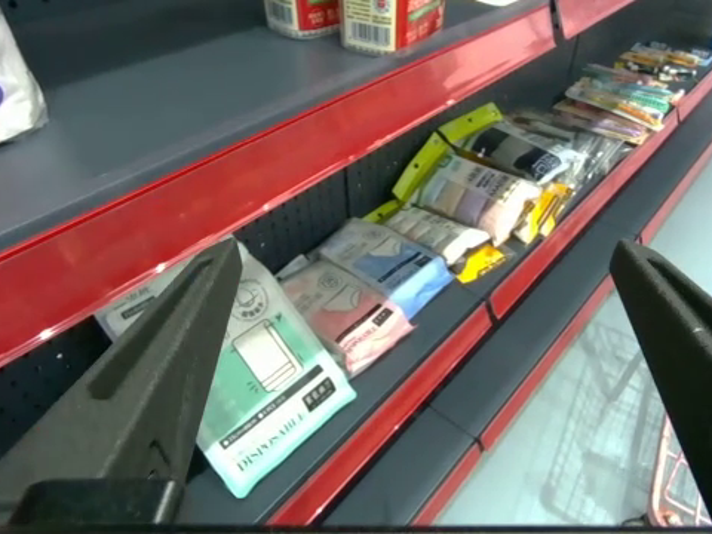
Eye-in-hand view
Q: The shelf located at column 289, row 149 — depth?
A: 28.0 centimetres.
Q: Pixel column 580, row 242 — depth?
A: 130.4 centimetres.
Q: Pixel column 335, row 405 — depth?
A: 58.8 centimetres.
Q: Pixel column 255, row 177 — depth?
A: 27.0 centimetres.
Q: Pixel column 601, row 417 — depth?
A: 110.4 centimetres.
